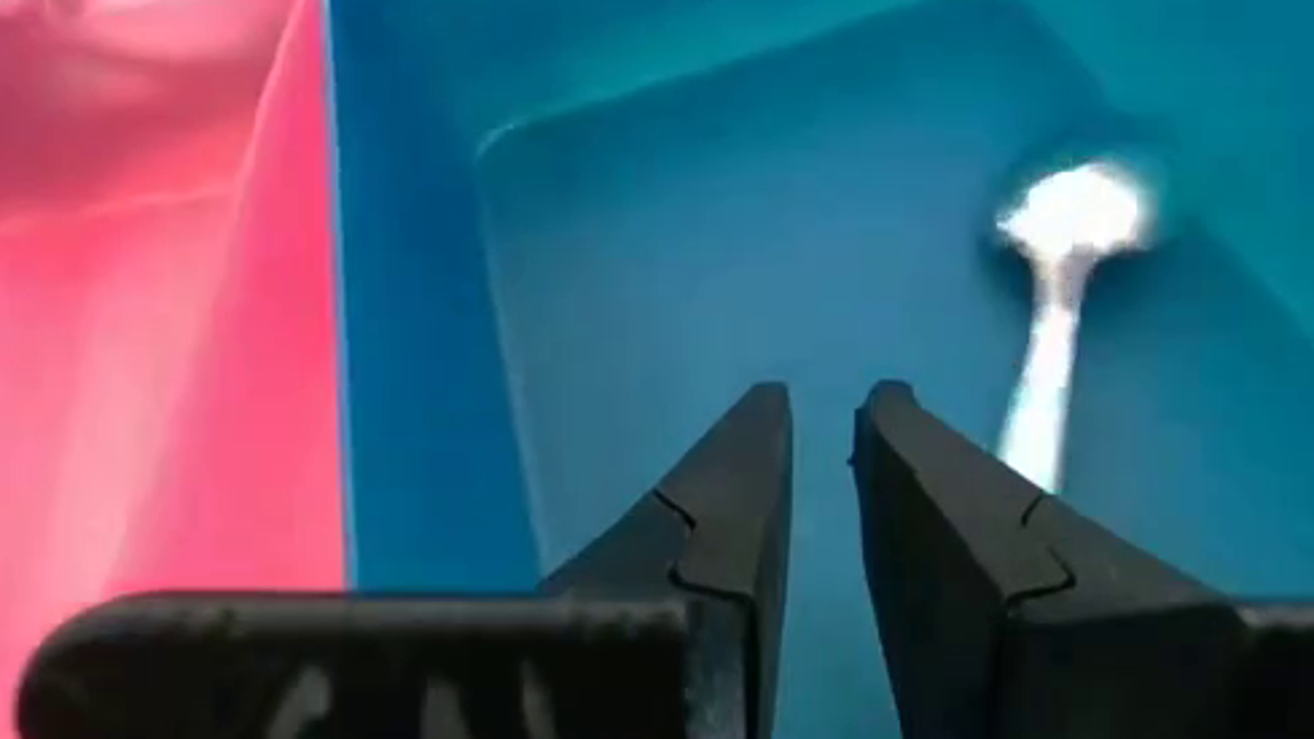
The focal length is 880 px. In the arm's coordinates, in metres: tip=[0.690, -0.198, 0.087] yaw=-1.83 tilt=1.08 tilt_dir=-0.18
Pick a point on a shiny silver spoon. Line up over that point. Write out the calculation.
Shiny silver spoon: pixel (1054, 323)
Where the gripper would land: (841, 619)
Error right in the picture ≈ 0.050 m
Error up in the picture ≈ 0.057 m
Picture right, in the arm's axes = (cos(yaw), sin(yaw)) = (cos(-1.83), sin(-1.83)) = (-0.256, -0.967)
Picture up, in the arm's axes = (-sin(yaw), cos(yaw)) = (0.967, -0.256)
Move = error right × picture right + error up × picture up = 0.050 × (-0.256, -0.967) + 0.057 × (0.967, -0.256) = (0.042, -0.063) m
Target = tip + move = (0.690, -0.198) + (0.042, -0.063) = (0.732, -0.261) m
Distance to move = √(0.042² + (-0.063)²) = 0.076 m
Lined up before moving (within 0.02 m)? 0.076 ≥ 0.02, so no
